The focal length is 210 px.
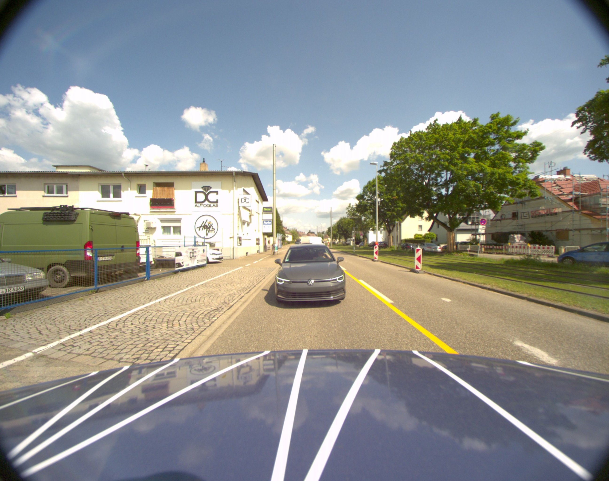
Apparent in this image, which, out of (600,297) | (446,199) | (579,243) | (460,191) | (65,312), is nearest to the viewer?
(65,312)

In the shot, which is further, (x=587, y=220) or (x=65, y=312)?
(x=587, y=220)

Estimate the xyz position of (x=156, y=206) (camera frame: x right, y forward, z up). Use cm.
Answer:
(-1229, 1765, 303)

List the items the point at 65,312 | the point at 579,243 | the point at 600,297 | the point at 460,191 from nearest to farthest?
the point at 65,312, the point at 600,297, the point at 460,191, the point at 579,243

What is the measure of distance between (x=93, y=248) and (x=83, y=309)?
267 cm

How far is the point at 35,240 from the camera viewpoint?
663 cm

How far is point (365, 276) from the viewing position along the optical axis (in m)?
9.83

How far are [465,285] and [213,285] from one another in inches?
359

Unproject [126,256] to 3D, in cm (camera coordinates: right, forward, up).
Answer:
(-677, 810, -52)

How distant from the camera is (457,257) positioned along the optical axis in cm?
1945

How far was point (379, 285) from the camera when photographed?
25.6 feet

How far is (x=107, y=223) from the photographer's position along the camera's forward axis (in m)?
7.40

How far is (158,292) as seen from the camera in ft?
22.4

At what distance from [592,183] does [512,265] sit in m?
23.2

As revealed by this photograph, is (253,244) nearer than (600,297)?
No

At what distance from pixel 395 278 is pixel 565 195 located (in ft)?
96.9

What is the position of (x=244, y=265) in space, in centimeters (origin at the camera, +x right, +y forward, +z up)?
(-420, 1463, -154)

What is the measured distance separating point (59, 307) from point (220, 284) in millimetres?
4017

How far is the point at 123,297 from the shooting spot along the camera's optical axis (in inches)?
245

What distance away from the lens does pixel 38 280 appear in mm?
5291

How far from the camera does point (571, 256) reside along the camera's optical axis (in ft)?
40.7

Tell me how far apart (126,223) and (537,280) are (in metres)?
16.8

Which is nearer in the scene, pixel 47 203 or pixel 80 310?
pixel 80 310
